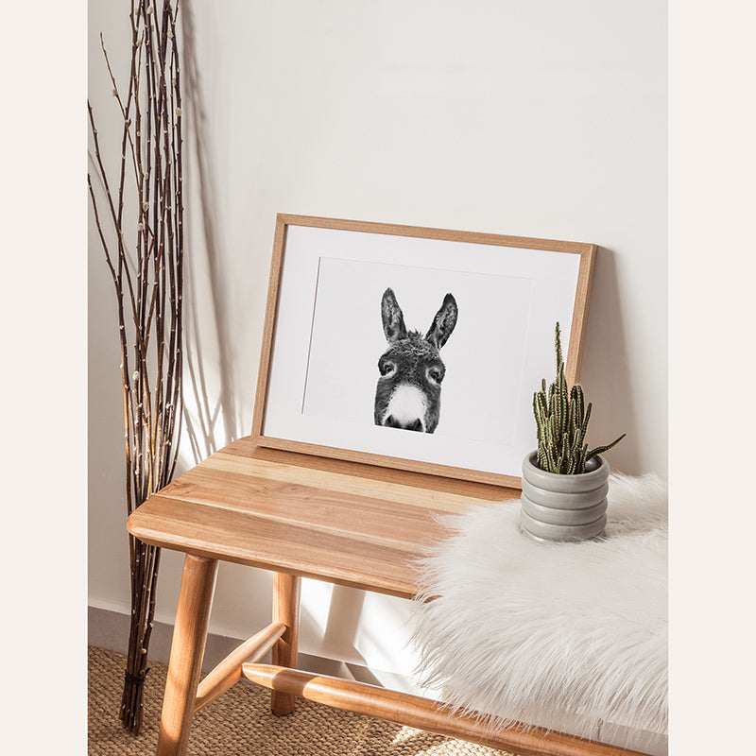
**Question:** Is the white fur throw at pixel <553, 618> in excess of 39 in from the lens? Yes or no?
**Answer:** yes

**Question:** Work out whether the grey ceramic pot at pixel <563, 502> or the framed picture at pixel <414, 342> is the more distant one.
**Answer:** The framed picture is deeper.

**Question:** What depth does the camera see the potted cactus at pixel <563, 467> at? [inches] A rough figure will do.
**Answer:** 64 in, roughly.

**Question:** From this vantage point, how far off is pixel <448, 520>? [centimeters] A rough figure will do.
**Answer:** I'd say 172 cm.

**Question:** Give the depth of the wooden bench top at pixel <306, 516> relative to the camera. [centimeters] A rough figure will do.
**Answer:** Close to 171 cm.

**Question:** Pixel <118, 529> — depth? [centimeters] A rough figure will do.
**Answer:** Around 228 cm.

